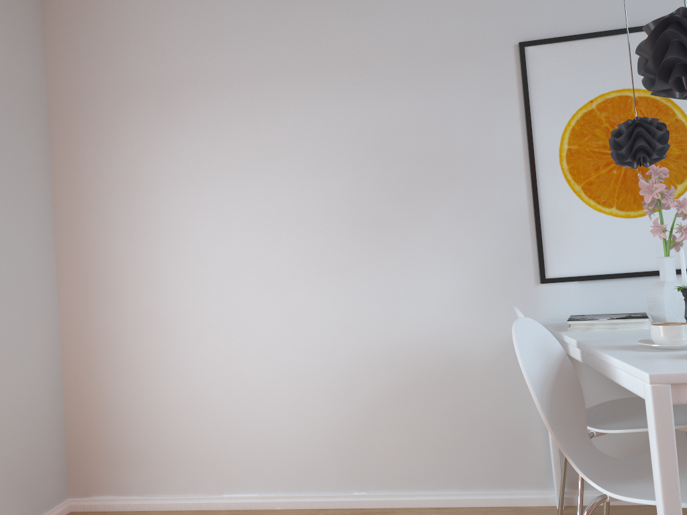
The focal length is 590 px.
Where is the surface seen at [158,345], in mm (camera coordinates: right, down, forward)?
(-794, 448, 2828)

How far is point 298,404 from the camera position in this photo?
107 inches

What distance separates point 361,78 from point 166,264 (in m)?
1.27

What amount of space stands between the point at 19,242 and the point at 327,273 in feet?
4.57

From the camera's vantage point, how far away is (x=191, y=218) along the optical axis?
2821 mm

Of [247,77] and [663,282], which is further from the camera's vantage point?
[247,77]

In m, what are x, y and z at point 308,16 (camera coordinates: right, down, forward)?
(-0.08, -1.09, 2.76)

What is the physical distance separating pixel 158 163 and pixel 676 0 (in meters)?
2.39

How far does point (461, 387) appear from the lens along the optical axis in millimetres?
2593

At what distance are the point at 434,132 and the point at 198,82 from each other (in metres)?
1.14

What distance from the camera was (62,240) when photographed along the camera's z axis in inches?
115

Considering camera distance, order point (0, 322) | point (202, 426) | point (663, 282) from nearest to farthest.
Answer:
1. point (663, 282)
2. point (0, 322)
3. point (202, 426)

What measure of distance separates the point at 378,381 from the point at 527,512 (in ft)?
2.63

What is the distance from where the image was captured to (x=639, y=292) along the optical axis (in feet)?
8.16

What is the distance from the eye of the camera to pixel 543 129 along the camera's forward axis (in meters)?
2.56

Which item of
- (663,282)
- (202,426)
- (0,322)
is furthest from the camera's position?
(202,426)

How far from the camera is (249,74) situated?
9.18 feet

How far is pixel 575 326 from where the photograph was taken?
83.0 inches

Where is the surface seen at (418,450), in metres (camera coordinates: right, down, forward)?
(0.41, 0.88, 2.61)

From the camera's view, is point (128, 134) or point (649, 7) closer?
point (649, 7)

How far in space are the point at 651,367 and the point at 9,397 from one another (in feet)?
7.97

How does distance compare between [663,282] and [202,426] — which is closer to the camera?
[663,282]

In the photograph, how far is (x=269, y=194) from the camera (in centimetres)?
276
